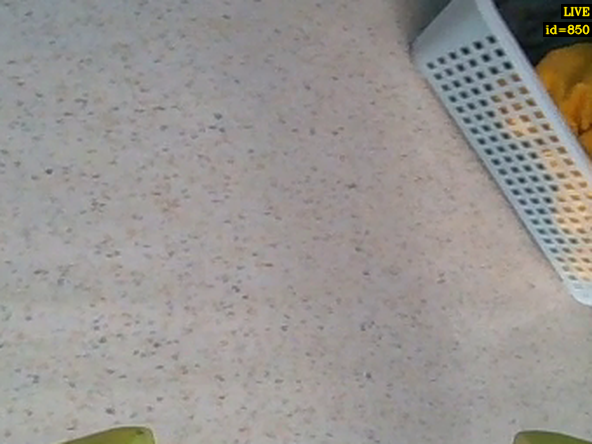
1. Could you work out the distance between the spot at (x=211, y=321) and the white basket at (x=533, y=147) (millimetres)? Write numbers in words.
two hundred sixty-four millimetres
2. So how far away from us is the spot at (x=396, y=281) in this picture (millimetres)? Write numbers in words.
four hundred seventy-four millimetres
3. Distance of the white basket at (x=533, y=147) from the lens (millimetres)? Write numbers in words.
four hundred eighty-three millimetres
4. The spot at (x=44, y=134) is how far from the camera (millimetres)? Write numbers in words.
three hundred fifty-one millimetres
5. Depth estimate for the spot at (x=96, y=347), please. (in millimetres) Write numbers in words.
three hundred forty-four millimetres
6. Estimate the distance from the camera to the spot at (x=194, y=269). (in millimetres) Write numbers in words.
three hundred eighty-five millimetres
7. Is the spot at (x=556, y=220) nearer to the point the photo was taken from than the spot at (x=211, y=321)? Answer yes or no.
no
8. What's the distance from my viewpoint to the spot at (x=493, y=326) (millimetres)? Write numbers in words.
five hundred twenty-five millimetres
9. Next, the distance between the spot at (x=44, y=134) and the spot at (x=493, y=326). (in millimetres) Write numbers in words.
three hundred fifty-six millimetres
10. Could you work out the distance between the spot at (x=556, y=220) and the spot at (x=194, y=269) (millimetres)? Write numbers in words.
two hundred ninety-eight millimetres
